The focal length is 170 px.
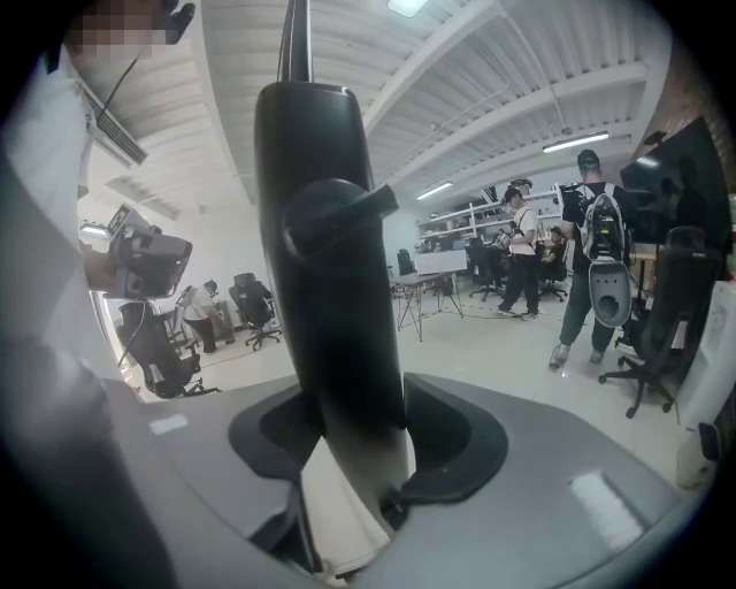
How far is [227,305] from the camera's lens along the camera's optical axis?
10.056 feet

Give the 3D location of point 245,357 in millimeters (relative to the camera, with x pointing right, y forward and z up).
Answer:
(-1813, 2136, -1108)

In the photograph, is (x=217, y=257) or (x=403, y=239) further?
(x=403, y=239)

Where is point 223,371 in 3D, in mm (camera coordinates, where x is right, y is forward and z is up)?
(-1905, 1745, -1171)

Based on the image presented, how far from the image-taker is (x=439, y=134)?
7.163ft

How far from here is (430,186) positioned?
176.33 inches

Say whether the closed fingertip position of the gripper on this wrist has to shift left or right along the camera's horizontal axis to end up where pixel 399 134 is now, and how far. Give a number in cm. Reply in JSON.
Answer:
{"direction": "right", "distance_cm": 50.0}

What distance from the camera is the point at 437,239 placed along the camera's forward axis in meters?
4.395

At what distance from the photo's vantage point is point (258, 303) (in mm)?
2386

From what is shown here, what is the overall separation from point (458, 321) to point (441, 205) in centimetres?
407.9

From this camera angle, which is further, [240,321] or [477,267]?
[477,267]

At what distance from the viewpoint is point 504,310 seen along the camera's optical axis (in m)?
2.176

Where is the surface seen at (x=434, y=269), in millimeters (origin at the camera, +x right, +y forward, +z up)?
(828, 2085, 160)

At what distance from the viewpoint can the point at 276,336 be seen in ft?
9.260

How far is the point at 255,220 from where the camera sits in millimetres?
3319

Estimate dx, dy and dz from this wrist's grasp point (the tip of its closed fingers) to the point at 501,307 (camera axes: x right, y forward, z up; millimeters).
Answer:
(2016, 2098, -326)

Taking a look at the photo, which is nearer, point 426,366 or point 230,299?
point 426,366

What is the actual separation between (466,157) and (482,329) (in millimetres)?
3518

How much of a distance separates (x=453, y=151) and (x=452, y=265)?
256.3 centimetres

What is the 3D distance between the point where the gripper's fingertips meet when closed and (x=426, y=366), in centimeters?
166.7

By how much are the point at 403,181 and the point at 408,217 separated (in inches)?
47.17

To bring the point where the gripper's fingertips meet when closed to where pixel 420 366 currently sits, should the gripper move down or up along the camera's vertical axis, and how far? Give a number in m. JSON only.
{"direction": "down", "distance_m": 0.746}

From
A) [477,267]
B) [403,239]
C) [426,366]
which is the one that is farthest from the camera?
[403,239]

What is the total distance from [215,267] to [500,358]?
4849 mm

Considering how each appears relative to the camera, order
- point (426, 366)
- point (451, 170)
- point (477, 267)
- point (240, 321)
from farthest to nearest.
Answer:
point (451, 170), point (477, 267), point (240, 321), point (426, 366)

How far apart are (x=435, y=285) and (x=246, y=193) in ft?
15.197

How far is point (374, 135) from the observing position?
216.5 cm
